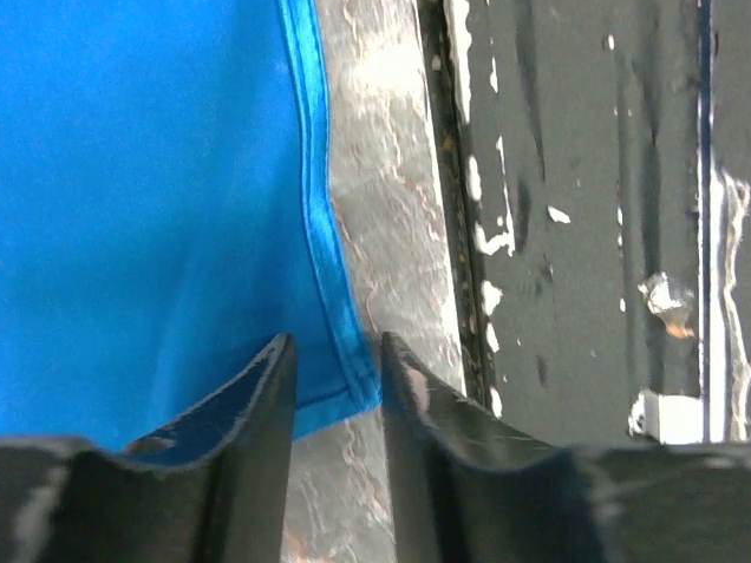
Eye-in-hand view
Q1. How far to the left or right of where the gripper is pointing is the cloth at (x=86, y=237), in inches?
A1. left: 2.9

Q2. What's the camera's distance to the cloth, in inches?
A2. 5.8

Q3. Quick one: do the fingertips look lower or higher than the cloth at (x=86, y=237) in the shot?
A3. lower

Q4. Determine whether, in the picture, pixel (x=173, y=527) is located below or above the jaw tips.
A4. below

